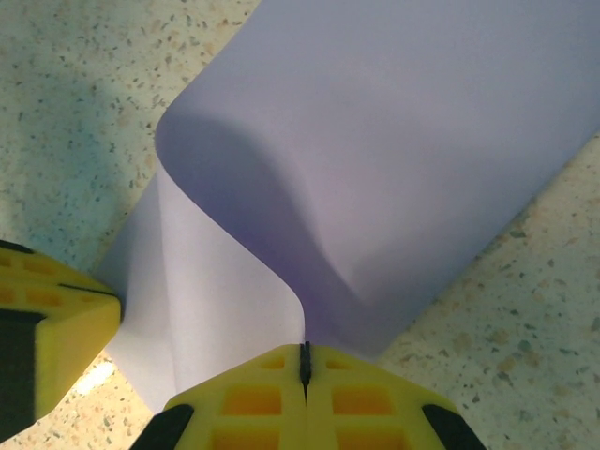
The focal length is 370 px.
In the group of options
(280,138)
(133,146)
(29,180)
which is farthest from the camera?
(29,180)

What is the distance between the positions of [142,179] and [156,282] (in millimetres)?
39

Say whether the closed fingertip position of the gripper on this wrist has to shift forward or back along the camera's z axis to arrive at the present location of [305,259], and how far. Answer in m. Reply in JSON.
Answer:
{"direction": "forward", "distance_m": 0.018}

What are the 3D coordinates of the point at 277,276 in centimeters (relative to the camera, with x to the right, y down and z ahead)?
(-0.7, 1.5, 11.5)

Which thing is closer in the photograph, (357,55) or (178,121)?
(357,55)

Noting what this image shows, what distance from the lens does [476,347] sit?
0.309ft

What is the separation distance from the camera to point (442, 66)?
0.309ft

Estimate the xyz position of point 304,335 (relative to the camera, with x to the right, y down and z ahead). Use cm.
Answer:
(0.1, 3.2, 11.2)

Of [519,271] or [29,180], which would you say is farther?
[29,180]

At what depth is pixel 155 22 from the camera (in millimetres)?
130

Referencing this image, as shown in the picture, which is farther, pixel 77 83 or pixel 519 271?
pixel 77 83

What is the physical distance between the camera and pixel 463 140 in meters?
0.093

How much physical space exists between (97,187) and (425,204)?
0.124 meters

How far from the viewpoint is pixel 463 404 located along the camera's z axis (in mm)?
96

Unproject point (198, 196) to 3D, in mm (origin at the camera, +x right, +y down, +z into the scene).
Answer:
(-35, -11, 126)

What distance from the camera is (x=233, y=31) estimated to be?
4.64 inches

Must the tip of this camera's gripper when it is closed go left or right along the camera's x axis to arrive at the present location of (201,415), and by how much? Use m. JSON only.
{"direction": "left", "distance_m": 0.018}

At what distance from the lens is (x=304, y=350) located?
85mm

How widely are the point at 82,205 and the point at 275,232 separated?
89mm

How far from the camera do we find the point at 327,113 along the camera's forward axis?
0.349ft

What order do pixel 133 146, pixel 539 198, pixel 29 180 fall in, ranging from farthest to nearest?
pixel 29 180, pixel 133 146, pixel 539 198

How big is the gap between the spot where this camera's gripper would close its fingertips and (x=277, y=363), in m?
0.016

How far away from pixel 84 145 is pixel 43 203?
0.118 feet

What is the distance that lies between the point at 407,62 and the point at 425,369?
0.083m

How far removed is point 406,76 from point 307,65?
0.097ft

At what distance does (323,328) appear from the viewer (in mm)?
110

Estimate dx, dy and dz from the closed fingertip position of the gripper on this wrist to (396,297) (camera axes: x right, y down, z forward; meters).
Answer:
(0.025, -0.016, 0.008)
